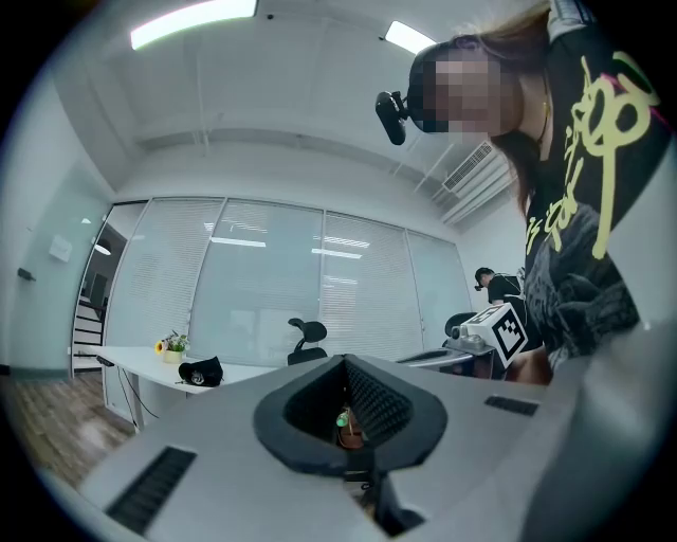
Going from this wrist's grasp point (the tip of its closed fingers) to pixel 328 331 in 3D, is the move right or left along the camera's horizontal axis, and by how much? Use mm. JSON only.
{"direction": "left", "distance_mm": 117}

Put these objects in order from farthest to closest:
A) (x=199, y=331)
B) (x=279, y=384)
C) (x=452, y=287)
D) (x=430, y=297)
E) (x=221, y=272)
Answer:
(x=452, y=287), (x=430, y=297), (x=221, y=272), (x=199, y=331), (x=279, y=384)

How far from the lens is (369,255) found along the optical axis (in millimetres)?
1670

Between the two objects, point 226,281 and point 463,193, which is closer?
point 226,281

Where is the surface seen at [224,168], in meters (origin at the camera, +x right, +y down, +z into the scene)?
(-1.473, -1.313, 1.530)

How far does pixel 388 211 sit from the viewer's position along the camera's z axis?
2.01 meters

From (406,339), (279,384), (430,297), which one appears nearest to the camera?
(279,384)

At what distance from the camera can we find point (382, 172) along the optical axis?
2.32 metres

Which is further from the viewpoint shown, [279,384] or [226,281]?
[226,281]

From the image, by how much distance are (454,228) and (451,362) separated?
303.7 cm

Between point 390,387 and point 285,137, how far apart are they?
2.83 meters

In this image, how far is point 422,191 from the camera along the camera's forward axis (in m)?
2.50

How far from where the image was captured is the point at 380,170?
91.15 inches

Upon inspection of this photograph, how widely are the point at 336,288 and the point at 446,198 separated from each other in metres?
2.67

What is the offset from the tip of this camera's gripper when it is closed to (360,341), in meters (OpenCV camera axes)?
(0.155, 0.549, 1.213)

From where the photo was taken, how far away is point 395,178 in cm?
236.8

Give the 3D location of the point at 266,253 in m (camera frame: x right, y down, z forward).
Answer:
(-0.688, -0.175, 1.364)

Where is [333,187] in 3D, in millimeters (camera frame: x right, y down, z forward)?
(-99, -1075, 1872)

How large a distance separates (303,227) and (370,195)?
1084 mm

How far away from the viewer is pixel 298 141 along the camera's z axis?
191.0cm

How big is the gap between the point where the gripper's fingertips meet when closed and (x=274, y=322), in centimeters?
126.3

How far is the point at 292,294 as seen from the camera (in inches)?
51.66

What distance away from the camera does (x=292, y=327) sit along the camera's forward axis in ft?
4.01

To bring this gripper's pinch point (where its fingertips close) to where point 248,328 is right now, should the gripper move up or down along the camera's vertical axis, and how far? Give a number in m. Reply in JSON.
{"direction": "down", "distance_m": 0.390}

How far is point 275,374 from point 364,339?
1.39 m

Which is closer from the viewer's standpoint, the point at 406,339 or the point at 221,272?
the point at 221,272

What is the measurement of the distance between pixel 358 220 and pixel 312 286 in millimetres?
948
